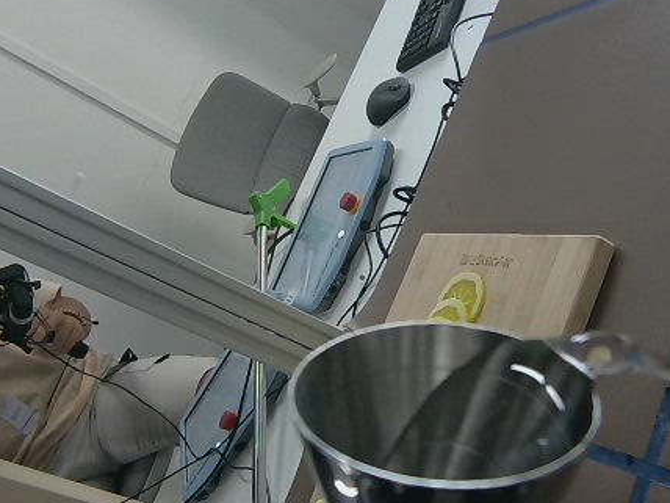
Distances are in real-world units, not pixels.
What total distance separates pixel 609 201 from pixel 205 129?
1.868m

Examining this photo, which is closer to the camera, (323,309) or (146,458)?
(323,309)

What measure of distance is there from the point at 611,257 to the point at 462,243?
0.542 feet

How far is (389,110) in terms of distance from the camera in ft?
4.060

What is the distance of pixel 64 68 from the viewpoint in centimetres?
251.9

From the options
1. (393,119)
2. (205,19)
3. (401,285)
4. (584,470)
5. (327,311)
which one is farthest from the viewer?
(205,19)

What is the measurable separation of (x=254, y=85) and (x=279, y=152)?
0.240 metres

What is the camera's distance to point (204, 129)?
2262 millimetres

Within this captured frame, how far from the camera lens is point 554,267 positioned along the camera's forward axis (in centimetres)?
52.2

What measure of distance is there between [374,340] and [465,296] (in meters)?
0.385

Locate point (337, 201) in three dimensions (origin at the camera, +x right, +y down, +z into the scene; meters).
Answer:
(0.004, -0.083, 1.199)

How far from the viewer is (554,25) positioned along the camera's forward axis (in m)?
0.707

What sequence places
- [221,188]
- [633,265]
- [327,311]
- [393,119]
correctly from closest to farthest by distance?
1. [633,265]
2. [327,311]
3. [393,119]
4. [221,188]

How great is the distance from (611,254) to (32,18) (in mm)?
2454

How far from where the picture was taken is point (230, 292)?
687mm

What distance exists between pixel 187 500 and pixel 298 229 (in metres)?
0.482

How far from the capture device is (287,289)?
1.210 metres

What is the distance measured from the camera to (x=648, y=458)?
1.332 feet

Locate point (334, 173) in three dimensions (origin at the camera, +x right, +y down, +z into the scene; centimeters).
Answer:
(-0.1, -13.7, 127.6)

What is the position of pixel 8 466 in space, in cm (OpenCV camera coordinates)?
(-54.5, 35.9, 125.3)

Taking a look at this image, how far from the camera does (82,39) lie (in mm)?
2550

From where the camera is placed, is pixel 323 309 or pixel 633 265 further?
pixel 323 309
